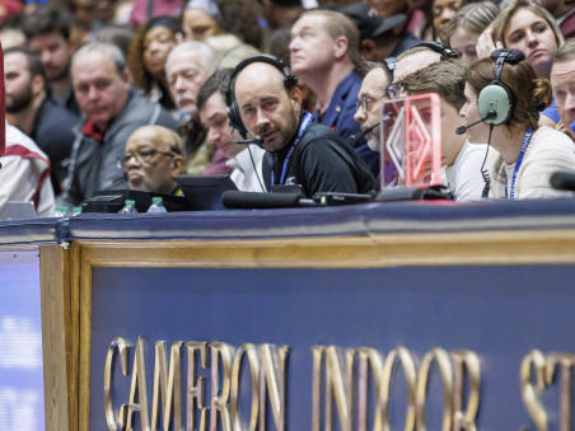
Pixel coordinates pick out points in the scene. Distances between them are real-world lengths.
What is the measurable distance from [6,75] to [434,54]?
4.44 meters

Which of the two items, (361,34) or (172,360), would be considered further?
(361,34)

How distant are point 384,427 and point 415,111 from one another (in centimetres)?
107

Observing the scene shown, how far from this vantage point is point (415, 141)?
9.43 meters

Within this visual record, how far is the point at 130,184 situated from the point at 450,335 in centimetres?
585

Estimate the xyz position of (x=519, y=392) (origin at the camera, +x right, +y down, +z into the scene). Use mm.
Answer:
(563, 429, 8089)

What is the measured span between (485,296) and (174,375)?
2.06 meters

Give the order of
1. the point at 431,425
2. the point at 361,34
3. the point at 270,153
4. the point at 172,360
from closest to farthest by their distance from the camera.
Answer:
the point at 431,425, the point at 172,360, the point at 270,153, the point at 361,34

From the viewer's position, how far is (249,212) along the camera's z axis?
9.59 metres

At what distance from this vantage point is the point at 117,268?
1065cm

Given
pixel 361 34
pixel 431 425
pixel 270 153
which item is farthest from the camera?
pixel 361 34

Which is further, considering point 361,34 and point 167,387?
point 361,34

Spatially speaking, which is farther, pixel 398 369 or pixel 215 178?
pixel 215 178

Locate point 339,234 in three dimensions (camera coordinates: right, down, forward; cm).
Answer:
(14, 5, 905)

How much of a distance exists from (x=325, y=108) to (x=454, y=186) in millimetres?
2076

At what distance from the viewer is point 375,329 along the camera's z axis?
887 cm

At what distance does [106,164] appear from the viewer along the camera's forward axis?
15.8 m

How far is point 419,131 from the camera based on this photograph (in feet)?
30.9

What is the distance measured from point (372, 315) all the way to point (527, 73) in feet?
8.41

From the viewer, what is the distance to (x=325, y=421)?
30.0ft

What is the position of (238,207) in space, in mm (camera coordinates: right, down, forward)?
(-148, -23, 10055)

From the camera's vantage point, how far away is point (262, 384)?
31.4 ft

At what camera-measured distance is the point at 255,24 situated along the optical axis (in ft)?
59.3
